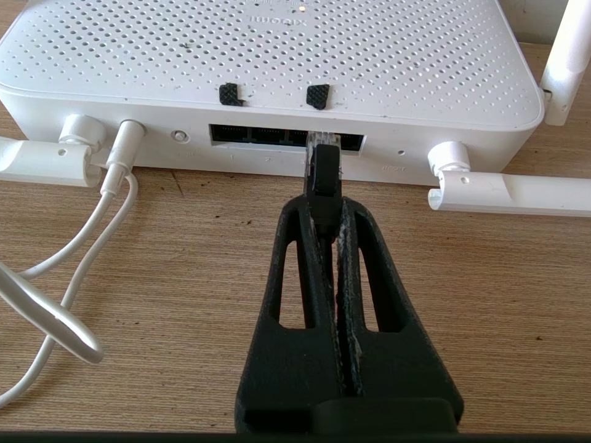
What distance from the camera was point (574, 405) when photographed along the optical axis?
0.425 ft

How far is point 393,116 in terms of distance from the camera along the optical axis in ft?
0.481

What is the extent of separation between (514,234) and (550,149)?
6.1cm

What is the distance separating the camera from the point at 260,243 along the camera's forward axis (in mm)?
154

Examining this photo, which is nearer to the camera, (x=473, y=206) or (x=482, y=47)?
(x=473, y=206)

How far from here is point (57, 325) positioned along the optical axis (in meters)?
0.092

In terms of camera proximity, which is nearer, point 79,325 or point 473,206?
point 79,325

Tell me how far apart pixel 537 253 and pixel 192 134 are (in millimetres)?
146

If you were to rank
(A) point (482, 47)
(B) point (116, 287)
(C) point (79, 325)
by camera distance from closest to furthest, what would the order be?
(C) point (79, 325) < (B) point (116, 287) < (A) point (482, 47)

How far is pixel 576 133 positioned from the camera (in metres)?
0.204

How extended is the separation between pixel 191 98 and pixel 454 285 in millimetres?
120

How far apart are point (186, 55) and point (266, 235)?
7.6 cm

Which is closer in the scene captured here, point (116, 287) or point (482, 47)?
point (116, 287)

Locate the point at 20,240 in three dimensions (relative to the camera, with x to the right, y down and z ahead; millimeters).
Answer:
(-104, 7, 147)

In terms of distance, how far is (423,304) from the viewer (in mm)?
147

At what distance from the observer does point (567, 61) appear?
16.6 cm

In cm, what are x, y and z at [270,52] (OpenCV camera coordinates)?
(-1.0, -6.7, 15.8)

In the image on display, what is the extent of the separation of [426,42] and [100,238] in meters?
0.154

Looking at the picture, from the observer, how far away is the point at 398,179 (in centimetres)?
17.2

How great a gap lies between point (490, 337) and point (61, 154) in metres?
0.164

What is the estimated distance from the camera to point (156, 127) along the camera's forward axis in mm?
149

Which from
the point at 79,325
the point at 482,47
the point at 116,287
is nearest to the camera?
the point at 79,325

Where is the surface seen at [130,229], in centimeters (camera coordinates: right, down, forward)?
(-6.4, 0.3, 15.3)
